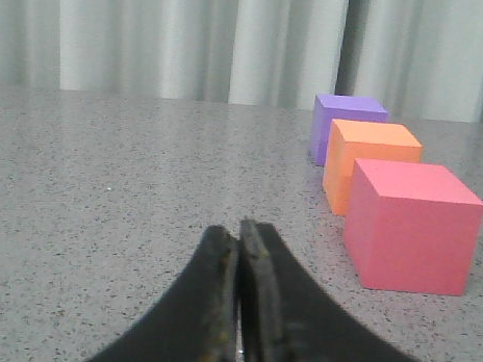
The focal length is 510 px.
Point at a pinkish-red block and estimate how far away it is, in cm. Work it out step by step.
Position in the image: (413, 220)
Opposite edges: (345, 222), (478, 232)
Span in pixels = √((478 - 345)² + (232 - 222)²) = 133 px
Physical span ≈ 8.2 cm
Depth = focal length · physical span / span in pixels = 510 · 8.2 / 133 = 31.4 cm
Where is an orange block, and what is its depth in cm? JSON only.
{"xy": [355, 139], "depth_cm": 38.2}
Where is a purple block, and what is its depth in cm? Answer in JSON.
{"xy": [332, 107], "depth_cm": 48.3}
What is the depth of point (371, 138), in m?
0.385
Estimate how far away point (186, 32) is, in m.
0.694
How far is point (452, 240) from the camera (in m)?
0.294
